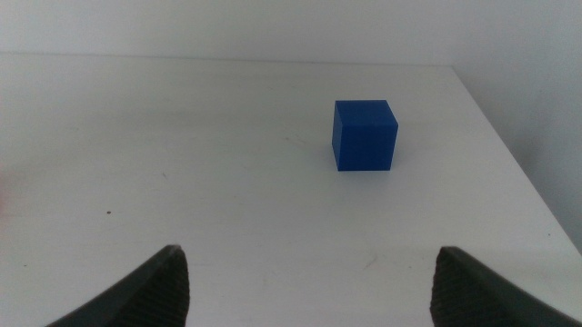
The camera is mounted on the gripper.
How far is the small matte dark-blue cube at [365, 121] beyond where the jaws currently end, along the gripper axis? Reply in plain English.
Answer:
About 27 centimeters, forward only.
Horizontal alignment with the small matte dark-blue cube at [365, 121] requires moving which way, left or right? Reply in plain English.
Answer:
For the small matte dark-blue cube at [365, 121], it's right.
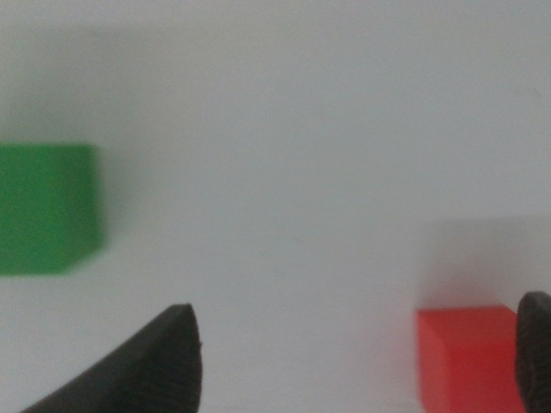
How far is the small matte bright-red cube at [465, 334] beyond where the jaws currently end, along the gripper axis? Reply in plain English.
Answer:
About 10 centimeters, forward only.
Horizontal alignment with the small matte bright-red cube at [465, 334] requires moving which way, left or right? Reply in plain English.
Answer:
For the small matte bright-red cube at [465, 334], it's right.
